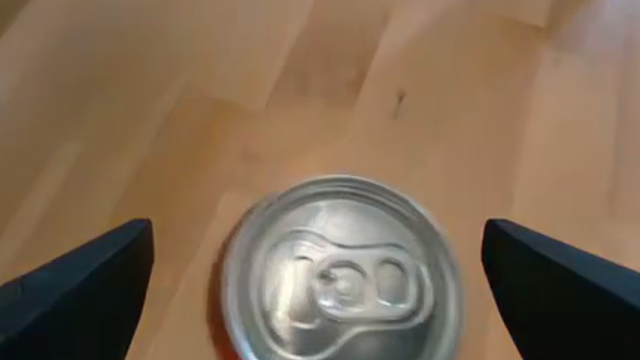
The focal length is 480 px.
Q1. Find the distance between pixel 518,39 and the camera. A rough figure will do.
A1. 12 inches

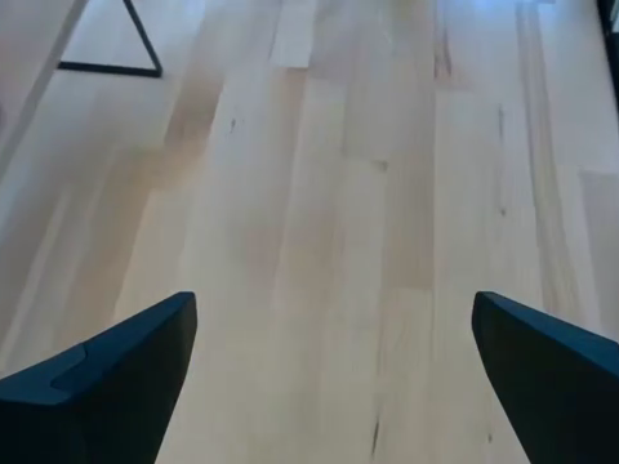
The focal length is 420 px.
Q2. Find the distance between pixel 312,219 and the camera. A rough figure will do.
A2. 16 inches

